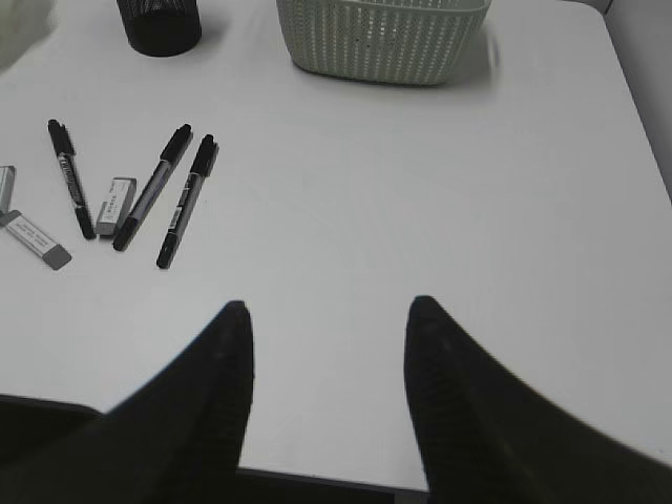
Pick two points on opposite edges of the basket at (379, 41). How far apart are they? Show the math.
Actual span ≈ 17.2 cm
Edges: (286, 42), (468, 42)
Span in the image = 468 − 286 = 182 px
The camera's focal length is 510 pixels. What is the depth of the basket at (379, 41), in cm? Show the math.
Depth = focal length × actual span ÷ span in the image = 510 × 17.2 ÷ 182 = 48.2 cm
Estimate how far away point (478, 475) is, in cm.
7.4
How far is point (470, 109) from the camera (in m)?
0.500
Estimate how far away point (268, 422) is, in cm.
31.7
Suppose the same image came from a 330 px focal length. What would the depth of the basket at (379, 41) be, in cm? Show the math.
Depth = focal length × actual span ÷ span in the image = 330 × 17.2 ÷ 182 = 31.2 cm
